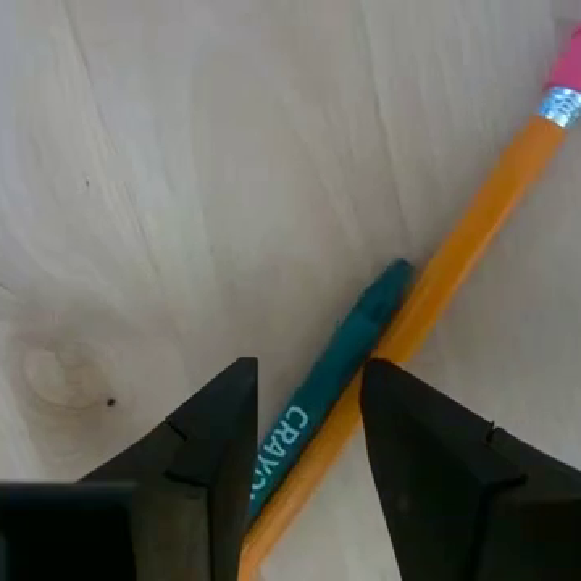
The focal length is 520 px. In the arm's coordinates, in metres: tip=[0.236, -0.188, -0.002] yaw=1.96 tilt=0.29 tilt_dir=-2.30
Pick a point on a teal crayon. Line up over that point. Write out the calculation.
Teal crayon: pixel (326, 396)
Going straight down, the gripper lands at: (314, 383)
Error right in the picture ≈ 0.003 m
Error up in the picture ≈ -0.003 m
Picture right, in the arm's axes = (cos(yaw), sin(yaw)) = (cos(1.96), sin(1.96)) = (-0.379, 0.925)
Picture up, in the arm's axes = (-sin(yaw), cos(yaw)) = (-0.925, -0.379)
Move = error right * picture right + error up * picture up = 0.003 * (-0.379, 0.925) + (-0.003) * (-0.925, -0.379) = (0.002, 0.004) m
Goal = tip + move = (0.236, -0.188) + (0.002, 0.004) = (0.238, -0.184) m
Length of the move = sqrt(0.002^2 + 0.004^2) = 0.004 m
Lined up before moving (within 0.02 m)? 0.004 < 0.02, so yes
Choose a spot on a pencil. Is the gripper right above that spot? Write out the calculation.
Pencil: pixel (455, 275)
Going straight down, the gripper lands at: (314, 383)
Error right in the picture ≈ 0.029 m
Error up in the picture ≈ 0.023 m
Picture right, in the arm's axes = (cos(yaw), sin(yaw)) = (cos(1.96), sin(1.96)) = (-0.379, 0.925)
Picture up, in the arm's axes = (-sin(yaw), cos(yaw)) = (-0.925, -0.379)
Move = error right * picture right + error up * picture up = 0.029 * (-0.379, 0.925) + 0.023 * (-0.925, -0.379) = (-0.032, 0.018) m
Goal = tip + move = (0.236, -0.188) + (-0.032, 0.018) = (0.204, -0.170) m
Length of the move = sqrt((-0.032)^2 + 0.018^2) = 0.037 m
Lined up (within 0.02 m)? 0.037 >= 0.02, so no
